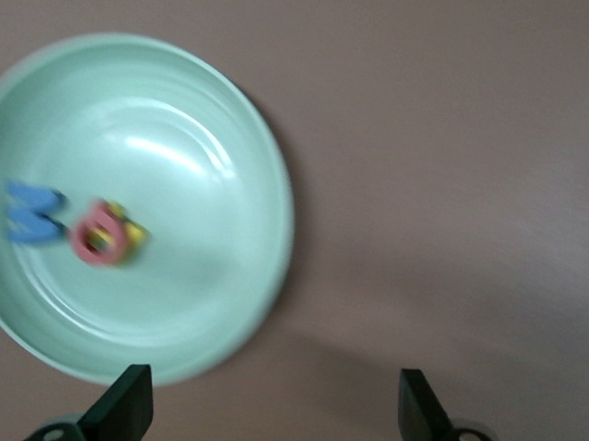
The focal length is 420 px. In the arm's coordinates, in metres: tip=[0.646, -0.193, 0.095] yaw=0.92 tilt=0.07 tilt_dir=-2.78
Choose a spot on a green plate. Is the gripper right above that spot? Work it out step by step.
Green plate: at (115, 117)
Where the gripper would land: (296, 321)
Offset right in the picture ≈ -0.108 m
Offset up in the picture ≈ 0.129 m
Picture right, in the arm's axes = (cos(yaw), sin(yaw)) = (cos(0.92), sin(0.92)) = (0.606, 0.796)
Picture up, in the arm's axes = (-sin(yaw), cos(yaw)) = (-0.796, 0.606)
Move = offset right * picture right + offset up * picture up = -0.108 * (0.606, 0.796) + 0.129 * (-0.796, 0.606) = (-0.168, -0.008) m
Target = tip + move = (0.646, -0.193) + (-0.168, -0.008) = (0.478, -0.201) m
Length of the move = sqrt((-0.168)^2 + (-0.008)^2) = 0.168 m
Lined up (within 0.02 m)? 0.168 >= 0.02, so no
